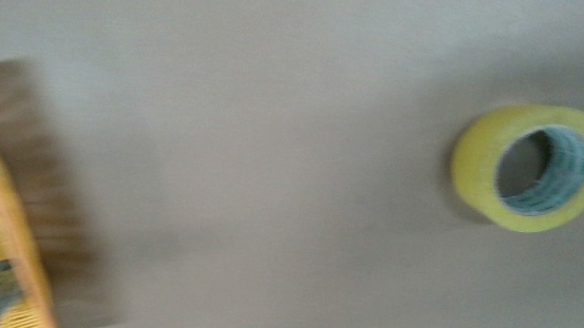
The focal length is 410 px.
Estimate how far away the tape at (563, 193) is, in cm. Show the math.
True size ≈ 10.9 cm
Opposite edges: (522, 105), (522, 231)
Apparent size = 231 - 105 = 126 px
Distance from the camera = focal length × true size / apparent size = 410 × 10.9 / 126 = 35.5 cm
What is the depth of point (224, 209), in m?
0.411
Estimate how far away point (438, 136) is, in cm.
38.3
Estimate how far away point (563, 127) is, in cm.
33.7
